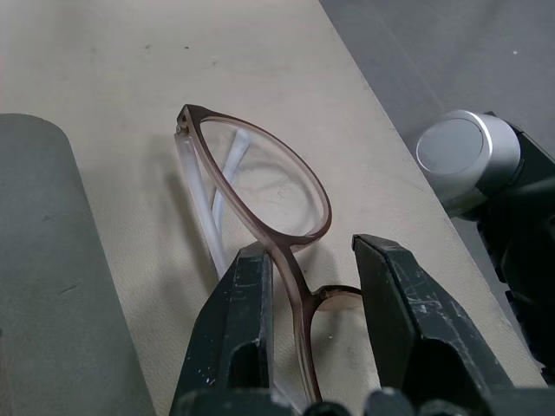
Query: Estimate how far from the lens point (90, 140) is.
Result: 12.2cm
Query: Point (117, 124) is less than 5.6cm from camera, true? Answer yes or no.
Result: No
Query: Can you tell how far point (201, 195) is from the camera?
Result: 11.8cm
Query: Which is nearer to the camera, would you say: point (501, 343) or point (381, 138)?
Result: Point (501, 343)
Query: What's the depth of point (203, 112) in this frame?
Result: 12.5cm
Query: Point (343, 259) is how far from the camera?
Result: 11.8cm
